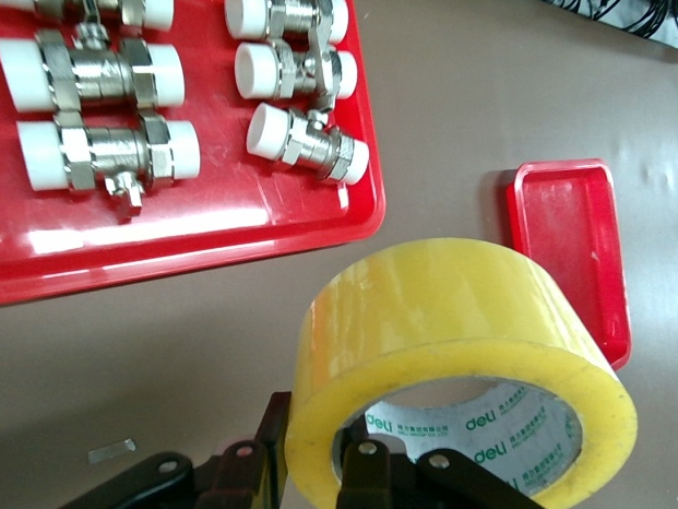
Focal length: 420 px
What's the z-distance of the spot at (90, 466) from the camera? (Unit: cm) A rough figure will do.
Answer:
29 cm from the camera.
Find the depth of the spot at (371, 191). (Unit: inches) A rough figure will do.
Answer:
Approximately 16 in.
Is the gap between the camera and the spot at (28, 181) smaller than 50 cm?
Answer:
yes
